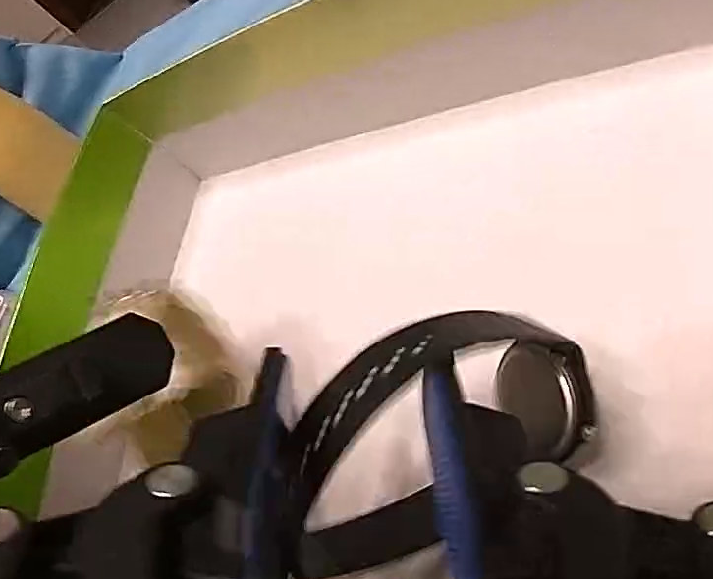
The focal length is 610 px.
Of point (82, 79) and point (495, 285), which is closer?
point (495, 285)

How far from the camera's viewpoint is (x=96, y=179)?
256mm

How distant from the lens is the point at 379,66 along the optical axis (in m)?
0.21

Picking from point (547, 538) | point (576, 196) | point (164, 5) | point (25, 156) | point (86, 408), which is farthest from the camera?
point (164, 5)

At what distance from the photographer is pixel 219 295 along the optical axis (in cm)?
26.3

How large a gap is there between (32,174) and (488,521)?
40.2 cm

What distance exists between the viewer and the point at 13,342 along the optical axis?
0.22 m

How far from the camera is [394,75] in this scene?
0.22 meters

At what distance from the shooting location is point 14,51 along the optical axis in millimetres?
409

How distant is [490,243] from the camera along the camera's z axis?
0.644 feet

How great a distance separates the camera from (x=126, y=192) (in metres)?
0.27

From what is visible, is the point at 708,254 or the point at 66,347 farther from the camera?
the point at 708,254

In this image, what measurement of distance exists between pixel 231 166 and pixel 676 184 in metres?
0.21

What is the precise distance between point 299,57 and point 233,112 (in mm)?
50

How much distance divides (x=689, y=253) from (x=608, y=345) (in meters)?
0.04

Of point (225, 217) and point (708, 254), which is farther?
point (225, 217)

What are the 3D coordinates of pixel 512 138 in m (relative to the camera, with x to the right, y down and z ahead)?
(0.056, -0.053, 0.207)

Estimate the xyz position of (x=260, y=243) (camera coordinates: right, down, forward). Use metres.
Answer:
(-0.042, -0.020, 0.262)

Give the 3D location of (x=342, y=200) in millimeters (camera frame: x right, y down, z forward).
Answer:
(-6, -36, 244)

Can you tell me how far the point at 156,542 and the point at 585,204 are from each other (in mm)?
159

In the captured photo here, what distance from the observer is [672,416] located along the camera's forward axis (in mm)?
141

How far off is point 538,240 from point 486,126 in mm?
56

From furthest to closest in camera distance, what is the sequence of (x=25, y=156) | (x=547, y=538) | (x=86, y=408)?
1. (x=25, y=156)
2. (x=86, y=408)
3. (x=547, y=538)
